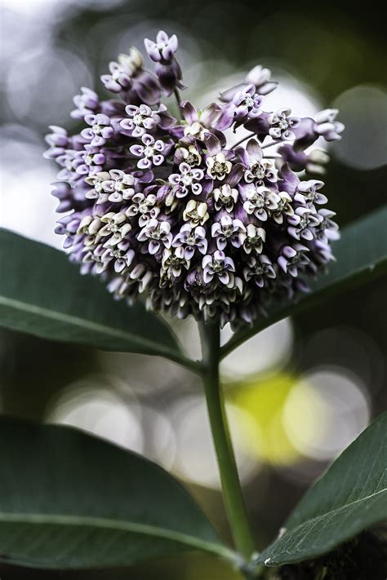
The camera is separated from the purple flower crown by 22.1 cm.
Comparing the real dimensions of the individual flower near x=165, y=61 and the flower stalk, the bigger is the flower stalk.
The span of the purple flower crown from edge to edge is 7.4 cm.
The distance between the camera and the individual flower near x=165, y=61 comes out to 24.0 cm.
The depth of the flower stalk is 24.5 cm.
